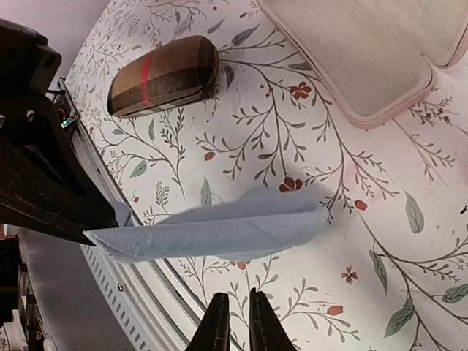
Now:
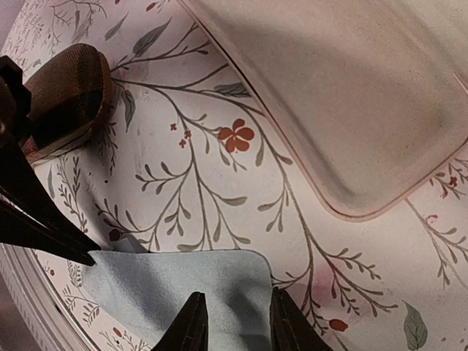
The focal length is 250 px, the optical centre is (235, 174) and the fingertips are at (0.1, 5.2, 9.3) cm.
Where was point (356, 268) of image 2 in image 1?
[370, 164]
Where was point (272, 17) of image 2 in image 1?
[323, 27]
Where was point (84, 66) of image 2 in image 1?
[203, 49]
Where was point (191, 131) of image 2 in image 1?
[273, 88]
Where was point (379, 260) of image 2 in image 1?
[384, 159]
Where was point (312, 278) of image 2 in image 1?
[343, 170]
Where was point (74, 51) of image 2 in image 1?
[196, 40]
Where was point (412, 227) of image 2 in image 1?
[403, 140]
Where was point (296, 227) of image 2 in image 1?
[334, 138]
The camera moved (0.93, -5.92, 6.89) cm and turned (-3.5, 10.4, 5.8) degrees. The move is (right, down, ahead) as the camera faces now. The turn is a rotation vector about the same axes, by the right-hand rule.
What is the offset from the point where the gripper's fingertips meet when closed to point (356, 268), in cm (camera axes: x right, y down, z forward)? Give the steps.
In image 1: (370, 164)
Lens distortion: too large to triangulate
Estimated depth ≈ 8.5 cm
Right of the camera ≈ 4.7 cm
Down from the camera ≈ 3.7 cm
From the fingertips = (right, down, depth) - fingertips = (4.7, 3.7, 8.5) - (0.1, 5.2, 9.3) = (4.6, -1.5, -0.8) cm
Between the fingers? maybe
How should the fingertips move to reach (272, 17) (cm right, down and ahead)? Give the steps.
In image 1: (323, 27)
Lens distortion: too large to triangulate
Estimated depth ≈ 10.0 cm
Right of the camera ≈ 1.7 cm
Down from the camera ≈ -7.3 cm
From the fingertips = (right, down, depth) - fingertips = (1.7, -7.3, 10.0) - (0.1, 5.2, 9.3) = (1.6, -12.5, 0.7) cm
Between the fingers? no
